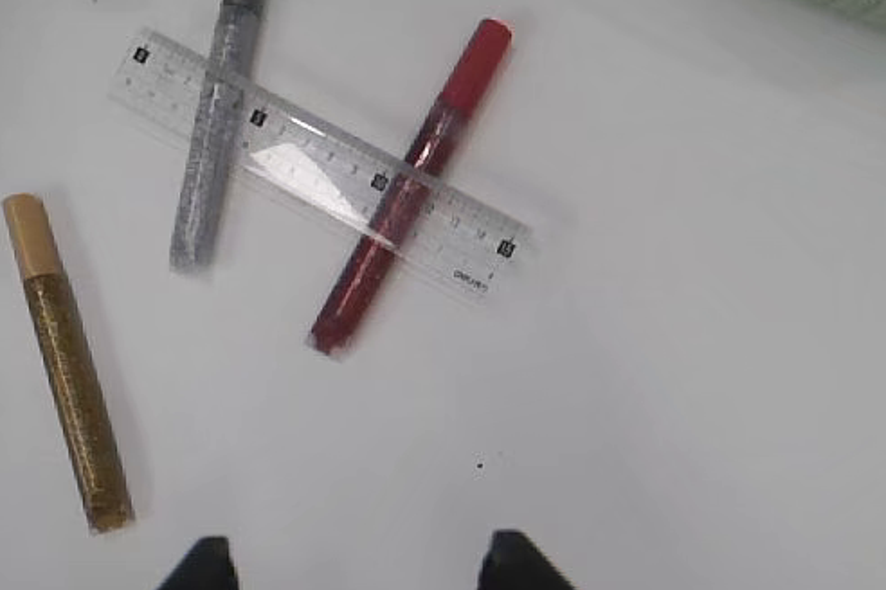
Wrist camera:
### Measure the width of the gold glue stick from the image. (Unit: millimetres) No need to be exact. Tell me briefly.
Around 16 millimetres across.

### Give an estimate of the overall length of the gold glue stick. (Unit: millimetres) No need to be exact. Tell me briefly.
Roughly 129 millimetres.

### Say how far the ruler @ column 461, row 245 is from the gold glue stick @ column 74, row 382. (Unit: millimetres) No need to be exact. Tell me briefly.
~149 millimetres

